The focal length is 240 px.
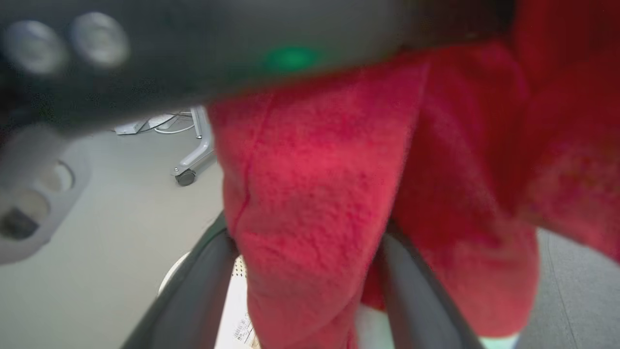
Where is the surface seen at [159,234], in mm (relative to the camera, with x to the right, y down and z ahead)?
(-429, 181, 674)

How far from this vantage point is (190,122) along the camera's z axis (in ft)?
3.81

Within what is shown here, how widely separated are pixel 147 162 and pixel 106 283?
49.1 centimetres

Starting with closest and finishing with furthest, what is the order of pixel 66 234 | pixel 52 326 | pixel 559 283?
pixel 559 283 < pixel 52 326 < pixel 66 234

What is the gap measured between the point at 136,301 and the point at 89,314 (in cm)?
9.9

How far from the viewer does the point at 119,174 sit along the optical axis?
85.2 cm

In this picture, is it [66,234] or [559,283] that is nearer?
[559,283]

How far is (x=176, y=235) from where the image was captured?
67.8 centimetres

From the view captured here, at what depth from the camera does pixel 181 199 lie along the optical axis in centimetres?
78.3

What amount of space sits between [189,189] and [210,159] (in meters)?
0.17

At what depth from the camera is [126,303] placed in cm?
52.9

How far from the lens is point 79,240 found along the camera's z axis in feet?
2.09

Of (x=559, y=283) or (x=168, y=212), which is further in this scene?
(x=168, y=212)

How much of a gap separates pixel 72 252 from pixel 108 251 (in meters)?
0.10

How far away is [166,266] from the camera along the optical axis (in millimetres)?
603

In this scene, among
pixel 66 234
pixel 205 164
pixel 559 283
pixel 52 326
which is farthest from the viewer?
pixel 205 164

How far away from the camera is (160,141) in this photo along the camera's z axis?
102.6 cm

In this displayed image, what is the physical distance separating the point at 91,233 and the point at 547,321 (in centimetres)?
99.3

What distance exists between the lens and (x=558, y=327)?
0.800ft

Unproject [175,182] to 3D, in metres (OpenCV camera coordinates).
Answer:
(-0.479, 0.035, 0.846)

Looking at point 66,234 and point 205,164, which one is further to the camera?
point 205,164

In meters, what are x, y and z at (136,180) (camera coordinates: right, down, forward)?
(-0.617, 0.028, 0.839)

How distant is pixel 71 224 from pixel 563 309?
1.09m
